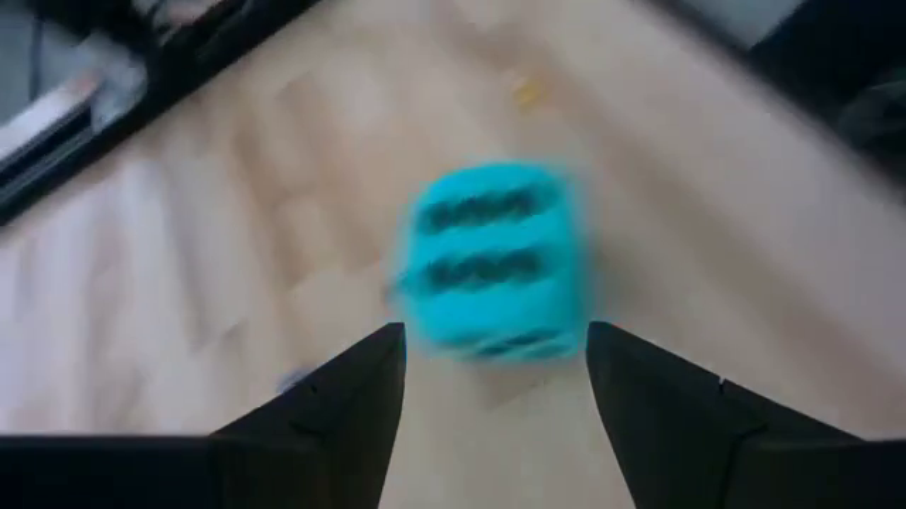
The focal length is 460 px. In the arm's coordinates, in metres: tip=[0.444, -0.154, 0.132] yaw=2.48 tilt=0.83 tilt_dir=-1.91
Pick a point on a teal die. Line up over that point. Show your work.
Teal die: pixel (491, 253)
Going straight down, the gripper lands at: (570, 406)
Offset right in the image ≈ -0.018 m
Offset up in the image ≈ 0.054 m
Image right, in the arm's axes = (cos(yaw), sin(yaw)) = (cos(2.48), sin(2.48)) = (-0.789, 0.614)
Image up, in the arm's axes = (-sin(yaw), cos(yaw)) = (-0.614, -0.789)
Move = offset right × image right + offset up × image up = -0.018 × (-0.789, 0.614) + 0.054 × (-0.614, -0.789) = (-0.019, -0.054) m
New position = tip + move = (0.444, -0.154) + (-0.019, -0.054) = (0.425, -0.208) m
Length of the move = √((-0.019)² + (-0.054)²) = 0.057 m
Lined up already (within 0.02 m)? 0.057 ≥ 0.02, so no
